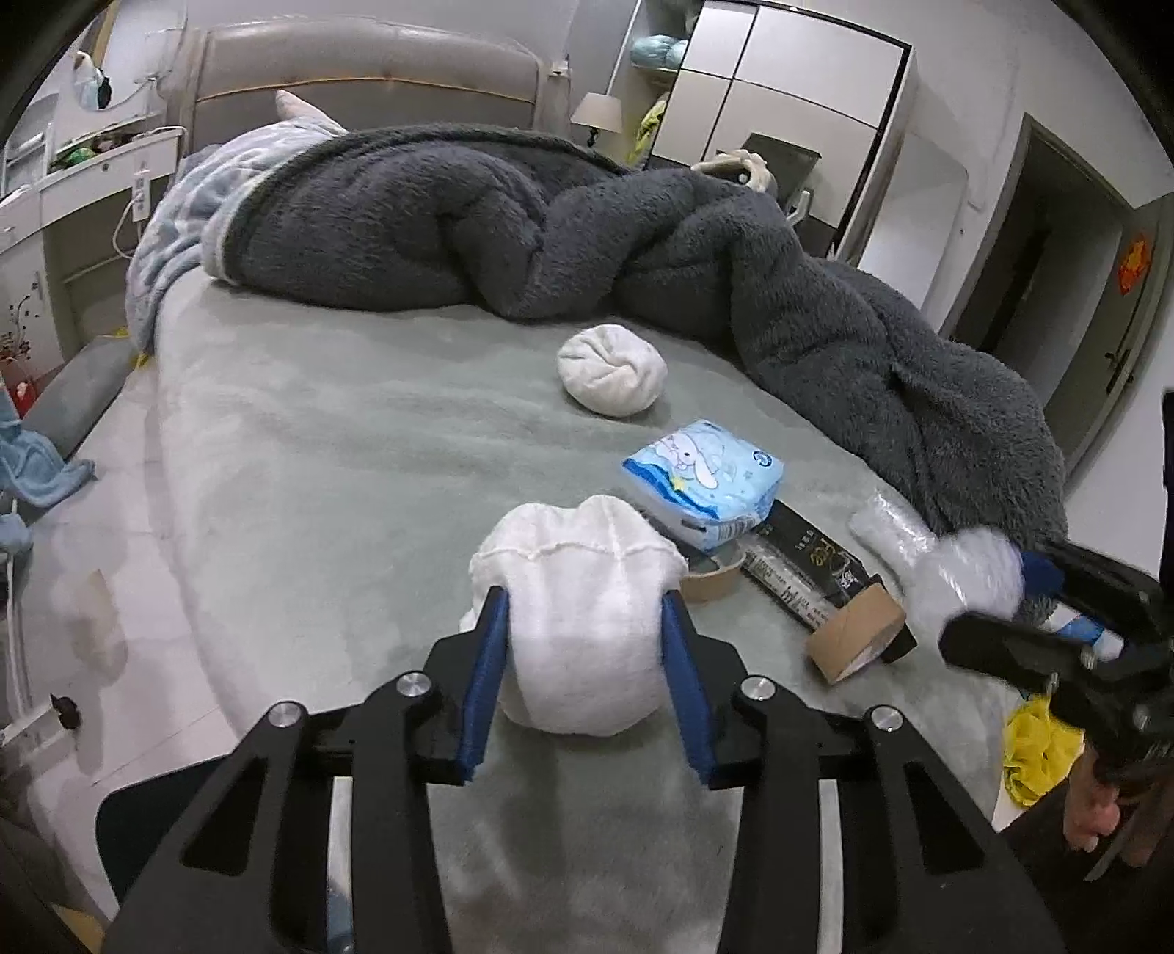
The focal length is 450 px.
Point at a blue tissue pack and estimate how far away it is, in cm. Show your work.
Location: (706, 485)
Edges: (639, 450), (765, 519)
Size in pixels = √((765 − 639)² + (519 − 450)²) = 144 px
True size ≈ 6.9 cm
Depth = focal length × true size ÷ size in pixels = 450 × 6.9 ÷ 144 = 21.6 cm
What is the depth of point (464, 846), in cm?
10.4
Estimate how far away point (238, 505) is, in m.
0.18
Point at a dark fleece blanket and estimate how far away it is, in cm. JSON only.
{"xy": [532, 227], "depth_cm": 36.1}
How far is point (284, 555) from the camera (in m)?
0.16
